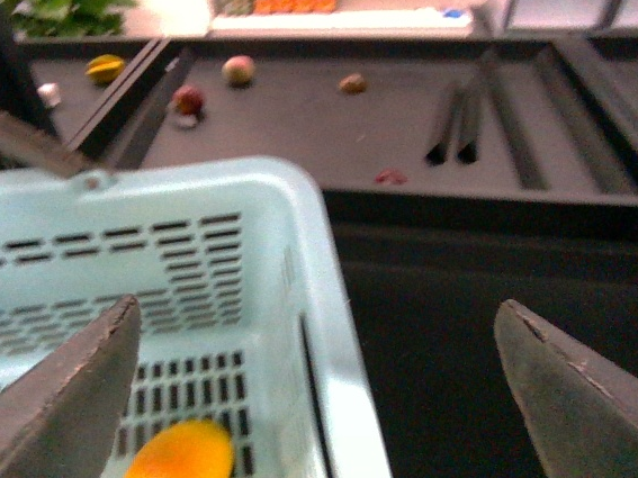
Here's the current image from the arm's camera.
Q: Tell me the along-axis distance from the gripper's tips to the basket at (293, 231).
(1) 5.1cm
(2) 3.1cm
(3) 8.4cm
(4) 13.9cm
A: (4)
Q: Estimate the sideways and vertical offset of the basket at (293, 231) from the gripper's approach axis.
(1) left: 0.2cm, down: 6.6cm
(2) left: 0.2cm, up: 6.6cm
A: (1)
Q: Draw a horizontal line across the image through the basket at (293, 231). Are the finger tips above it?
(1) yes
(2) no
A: (2)
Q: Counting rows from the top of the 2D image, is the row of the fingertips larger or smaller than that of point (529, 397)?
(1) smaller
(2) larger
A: (1)
